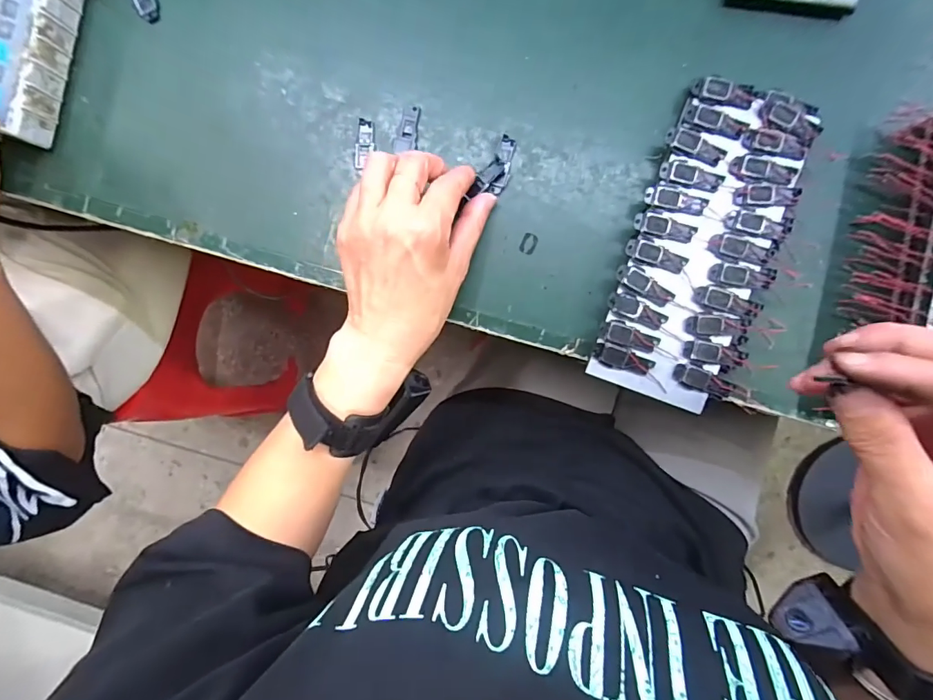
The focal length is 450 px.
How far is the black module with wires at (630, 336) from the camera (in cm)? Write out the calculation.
Opposite edges: (603, 328), (657, 347)
True span ≈ 3.8 cm
Apparent span = √((657 - 603)² + (347 - 328)²) = 57 px
Depth = focal length × true span / apparent span = 450 × 3.8 / 57 = 30.0 cm
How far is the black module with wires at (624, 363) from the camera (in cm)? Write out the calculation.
Opposite edges: (591, 358), (665, 389)
True span ≈ 5.4 cm
Apparent span = √((665 - 591)² + (389 - 358)²) = 80 px
Depth = focal length × true span / apparent span = 450 × 5.4 / 80 = 30.4 cm
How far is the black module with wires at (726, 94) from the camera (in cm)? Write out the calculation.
Opposite edges: (693, 83), (752, 102)
True span ≈ 4.0 cm
Apparent span = √((752 - 693)² + (102 - 83)²) = 62 px
Depth = focal length × true span / apparent span = 450 × 4.0 / 62 = 29.0 cm
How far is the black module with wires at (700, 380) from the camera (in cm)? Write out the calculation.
Opposite edges: (672, 371), (734, 389)
True span ≈ 4.2 cm
Apparent span = √((734 - 672)² + (389 - 371)²) = 65 px
Depth = focal length × true span / apparent span = 450 × 4.2 / 65 = 29.1 cm
